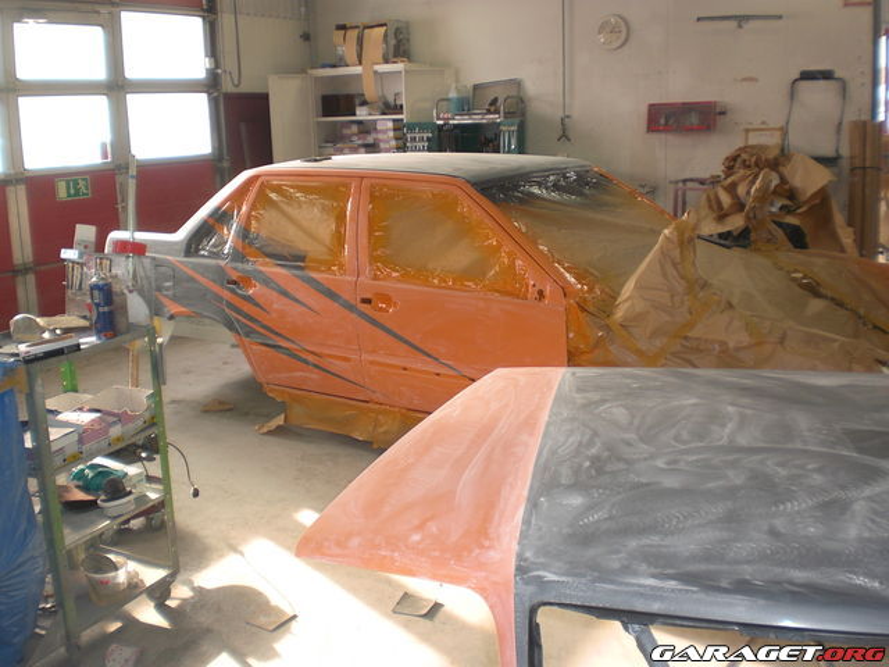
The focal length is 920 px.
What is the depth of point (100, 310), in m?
2.833
